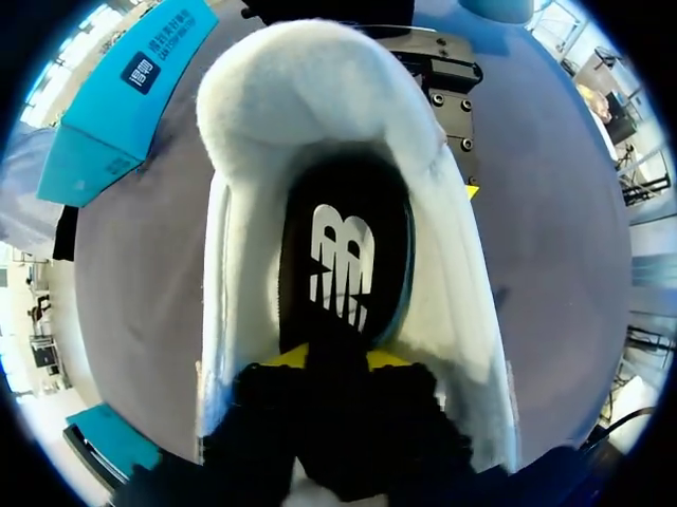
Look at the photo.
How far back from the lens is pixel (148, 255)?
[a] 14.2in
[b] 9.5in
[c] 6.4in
[c] 6.4in
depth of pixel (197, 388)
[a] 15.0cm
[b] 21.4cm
[a] 15.0cm
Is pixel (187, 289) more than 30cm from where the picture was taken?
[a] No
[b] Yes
[a] No
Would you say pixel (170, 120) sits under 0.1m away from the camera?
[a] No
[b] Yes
[a] No
